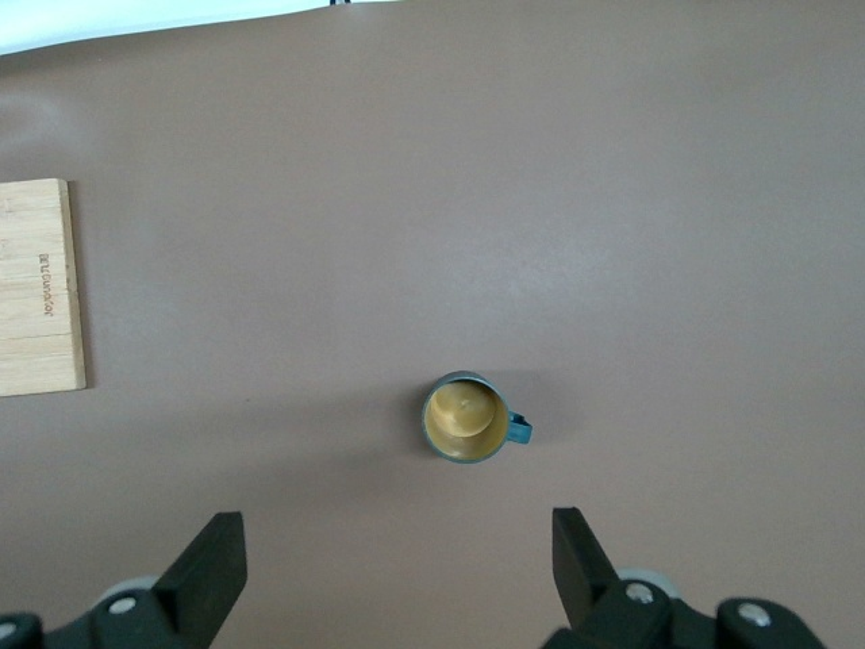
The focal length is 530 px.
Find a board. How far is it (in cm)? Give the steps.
Pixel: (41, 318)
Opposite edges: (42, 180), (42, 392)
Size in pixels = 392 - 180 = 212 px
Actual size ≈ 23.7 cm
Depth = focal length · actual size / size in pixels = 530 · 23.7 / 212 = 59.2 cm
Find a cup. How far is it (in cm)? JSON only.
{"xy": [466, 419], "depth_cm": 57.4}
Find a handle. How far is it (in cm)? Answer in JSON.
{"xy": [521, 429], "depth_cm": 49.9}
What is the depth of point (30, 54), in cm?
59.6
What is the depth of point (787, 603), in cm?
56.4
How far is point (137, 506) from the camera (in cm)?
58.9
